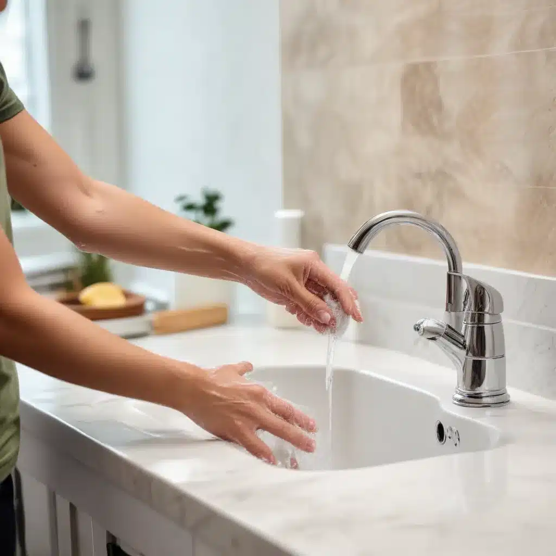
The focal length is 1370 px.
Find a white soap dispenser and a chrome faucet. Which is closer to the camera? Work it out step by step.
White soap dispenser: at (290, 242), depth ~ 204.5 cm
Chrome faucet: at (461, 317), depth ~ 162.8 cm
Compare the depths: 162.8 < 204.5
Closer to the camera: chrome faucet
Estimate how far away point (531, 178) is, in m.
1.666
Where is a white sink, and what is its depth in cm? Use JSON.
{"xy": [353, 422], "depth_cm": 180.9}
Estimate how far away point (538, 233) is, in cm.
166.4
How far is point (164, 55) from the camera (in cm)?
255.4
